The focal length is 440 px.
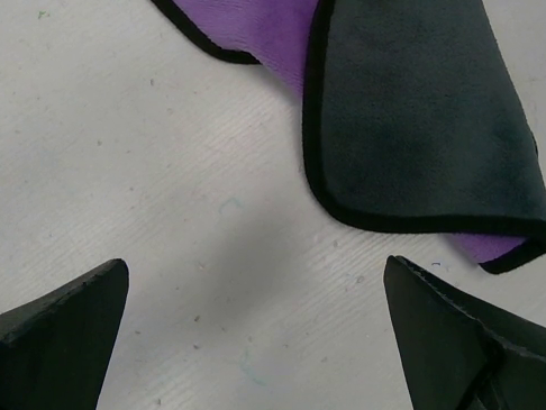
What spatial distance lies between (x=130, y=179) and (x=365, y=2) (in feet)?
0.516

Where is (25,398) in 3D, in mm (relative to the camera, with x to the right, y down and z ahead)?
(-49, 38, 88)

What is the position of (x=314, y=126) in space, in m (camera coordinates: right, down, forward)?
(0.022, -0.042, 0.234)

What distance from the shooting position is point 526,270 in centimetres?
26.1

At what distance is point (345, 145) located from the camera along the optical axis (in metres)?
0.233

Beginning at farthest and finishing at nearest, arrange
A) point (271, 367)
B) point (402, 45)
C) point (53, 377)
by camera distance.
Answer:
1. point (271, 367)
2. point (402, 45)
3. point (53, 377)

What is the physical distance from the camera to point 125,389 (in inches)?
9.60

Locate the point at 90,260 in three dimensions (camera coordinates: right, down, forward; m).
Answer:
(-0.100, 0.030, 0.241)

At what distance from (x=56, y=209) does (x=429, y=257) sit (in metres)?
0.212

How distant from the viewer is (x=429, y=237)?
256mm

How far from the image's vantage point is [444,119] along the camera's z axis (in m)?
0.227

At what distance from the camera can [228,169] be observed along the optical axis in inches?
9.70

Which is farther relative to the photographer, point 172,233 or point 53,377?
point 172,233

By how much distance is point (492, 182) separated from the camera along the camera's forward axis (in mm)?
229

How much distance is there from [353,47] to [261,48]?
0.048 meters

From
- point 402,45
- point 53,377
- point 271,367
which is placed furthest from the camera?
point 271,367

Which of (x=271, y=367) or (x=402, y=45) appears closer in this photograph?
(x=402, y=45)

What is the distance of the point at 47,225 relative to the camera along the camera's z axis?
0.786 ft

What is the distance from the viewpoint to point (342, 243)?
0.252 metres

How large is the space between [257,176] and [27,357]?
0.171 m

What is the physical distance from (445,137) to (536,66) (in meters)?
0.092

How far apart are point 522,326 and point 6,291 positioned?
24.7cm

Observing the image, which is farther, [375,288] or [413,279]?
[375,288]
